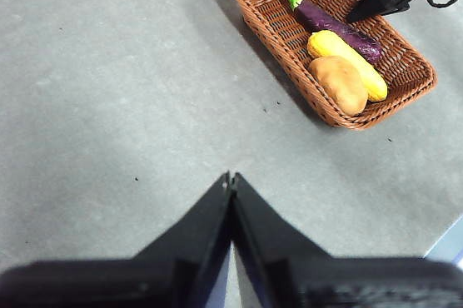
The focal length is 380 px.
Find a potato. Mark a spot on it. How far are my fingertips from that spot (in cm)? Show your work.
Where the fingertips would meet: pixel (231, 185), depth: about 13.3 cm
Potato: pixel (338, 77), depth: about 48.1 cm
Forward = object depth - fingertip depth = 48.1 - 13.3 = 34.8 cm
Right of the fingertips: about 13.6 cm
Down from the fingertips: about -6.7 cm
Straight-line distance = sqrt(forward^2 + right^2 + down^2) = sqrt(34.8^2 + 13.6^2 + (-6.7)^2) = 38.0 cm
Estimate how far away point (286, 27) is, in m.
0.593
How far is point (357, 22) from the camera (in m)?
0.583
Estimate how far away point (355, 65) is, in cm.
51.2
